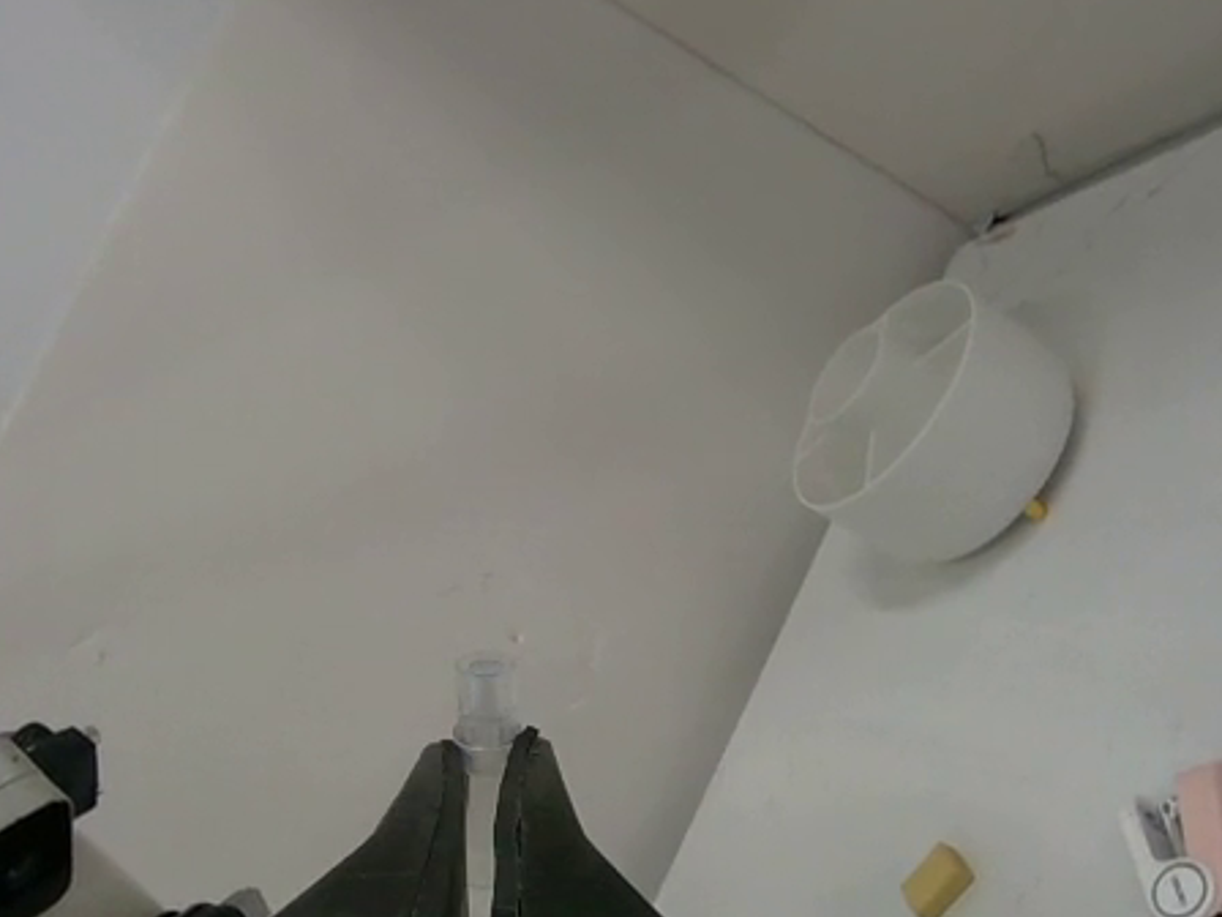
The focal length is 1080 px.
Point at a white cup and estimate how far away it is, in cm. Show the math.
Pixel: (945, 405)
Edges: (857, 534), (1008, 320)
Size in the image = √((1008 - 857)² + (534 - 320)²) = 262 px
Physical size ≈ 13.7 cm
Depth = focal length · physical size / size in the image = 1080 · 13.7 / 262 = 56.5 cm
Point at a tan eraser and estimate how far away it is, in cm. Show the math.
Pixel: (945, 877)
Edges: (912, 910), (962, 855)
Size in the image = √((962 - 912)² + (910 - 855)²) = 74 px
Physical size ≈ 3.6 cm
Depth = focal length · physical size / size in the image = 1080 · 3.6 / 74 = 52.5 cm
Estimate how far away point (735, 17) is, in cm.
75.8
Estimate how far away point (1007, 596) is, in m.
0.584
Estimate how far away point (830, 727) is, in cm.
68.4
